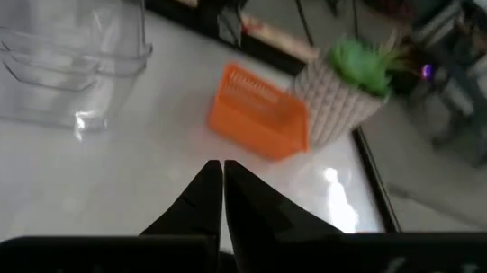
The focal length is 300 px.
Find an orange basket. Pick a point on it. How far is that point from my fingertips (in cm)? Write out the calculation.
Where the fingertips would meet: at (229, 179), depth ≈ 10.9 cm
Orange basket: at (257, 110), depth ≈ 50.8 cm
Forward = object depth - fingertip depth = 50.8 - 10.9 = 39.9 cm
Right of the fingertips ≈ 8.8 cm
Down from the fingertips ≈ -5.0 cm
Total distance = √(forward² + right² + down²) = √(39.9² + 8.8² + (-5.0)²) = 41.2 cm
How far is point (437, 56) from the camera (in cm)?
304.6
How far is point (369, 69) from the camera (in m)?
0.446
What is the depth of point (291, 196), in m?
0.429
